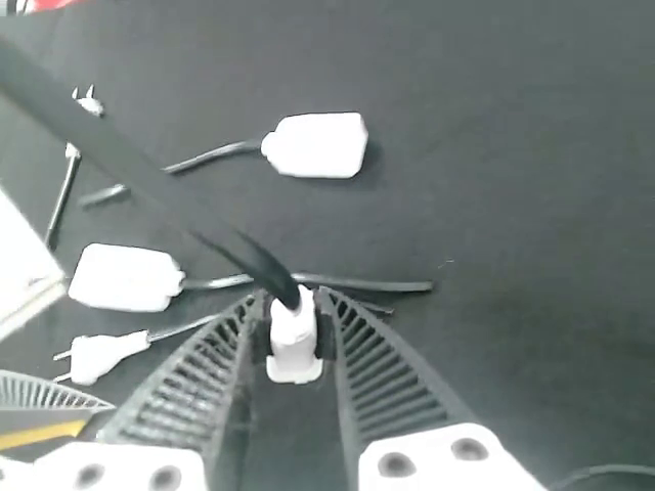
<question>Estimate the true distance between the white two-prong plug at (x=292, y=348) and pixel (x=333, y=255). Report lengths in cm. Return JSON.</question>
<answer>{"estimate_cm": 12.6}</answer>
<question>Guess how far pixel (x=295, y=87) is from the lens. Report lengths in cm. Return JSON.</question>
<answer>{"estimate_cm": 29.9}</answer>
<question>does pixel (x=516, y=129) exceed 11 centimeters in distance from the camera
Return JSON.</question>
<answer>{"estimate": true}</answer>
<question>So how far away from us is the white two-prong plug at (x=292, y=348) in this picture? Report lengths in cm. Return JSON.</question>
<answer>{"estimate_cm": 11.6}</answer>
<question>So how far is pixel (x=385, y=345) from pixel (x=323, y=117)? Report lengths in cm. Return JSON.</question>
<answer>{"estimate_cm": 18.8}</answer>
